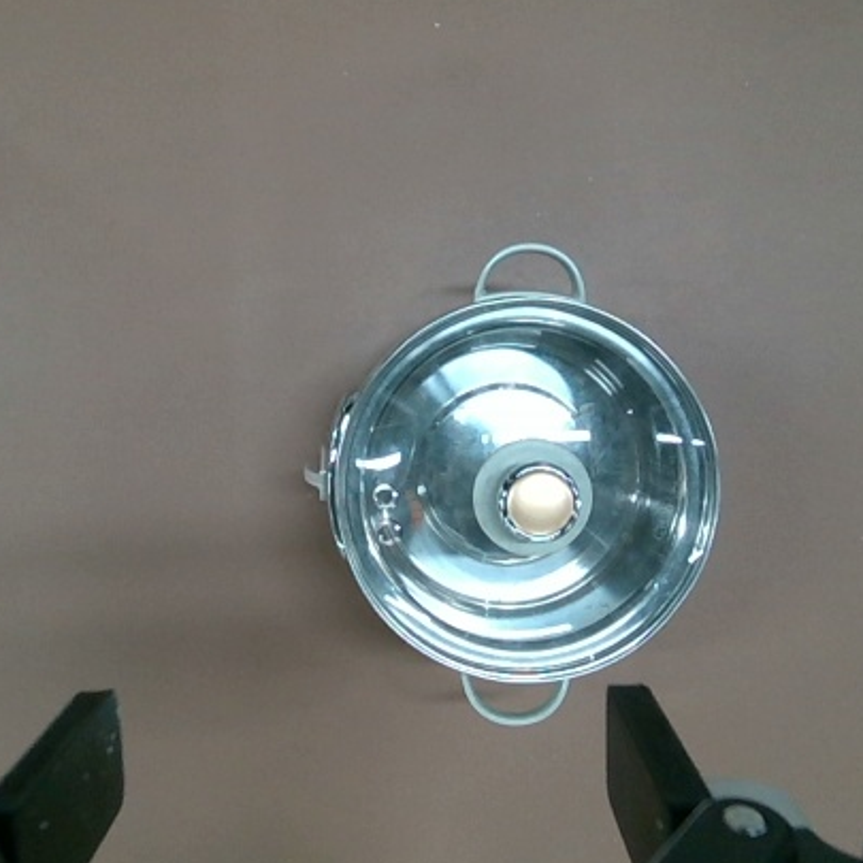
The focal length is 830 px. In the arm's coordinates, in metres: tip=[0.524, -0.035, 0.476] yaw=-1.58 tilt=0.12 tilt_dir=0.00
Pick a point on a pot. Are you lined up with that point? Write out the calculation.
Pot: at (514, 478)
Where the gripper would land: (398, 493)
Offset right in the image: about 0.067 m
Offset up in the image: about 0.017 m
Image right, in the arm's axes = (cos(yaw), sin(yaw)) = (cos(-1.58), sin(-1.58)) = (-0.009, -1.000)
Image up, in the arm's axes = (-sin(yaw), cos(yaw)) = (1.000, -0.009)
Move = offset right * image right + offset up * image up = 0.067 * (-0.009, -1.000) + 0.017 * (1.000, -0.009) = (0.016, -0.067) m
Goal = tip + move = (0.524, -0.035) + (0.016, -0.067) = (0.540, -0.102) m
Length of the move = sqrt(0.016^2 + (-0.067)^2) = 0.069 m
Lined up (within 0.02 m)? 0.069 >= 0.02, so no
